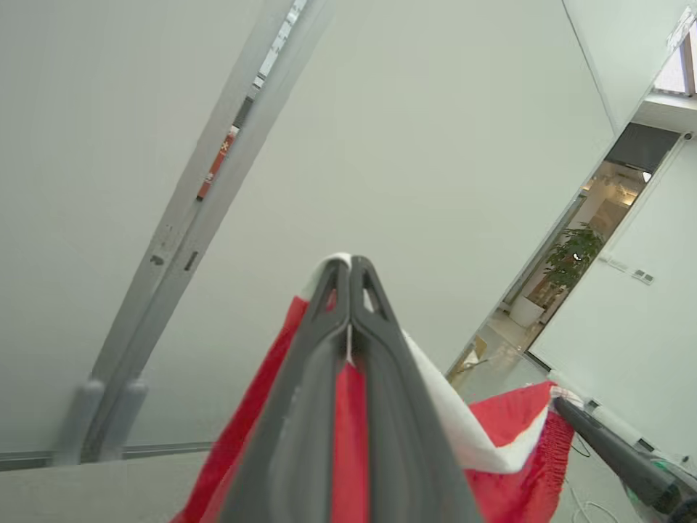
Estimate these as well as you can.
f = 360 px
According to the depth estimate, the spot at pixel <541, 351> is 2.969 metres from the camera.
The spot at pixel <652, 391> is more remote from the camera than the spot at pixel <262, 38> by 1.934 metres.
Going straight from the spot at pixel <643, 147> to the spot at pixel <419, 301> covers 3.002 metres.
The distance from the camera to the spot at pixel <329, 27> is 0.491 metres.
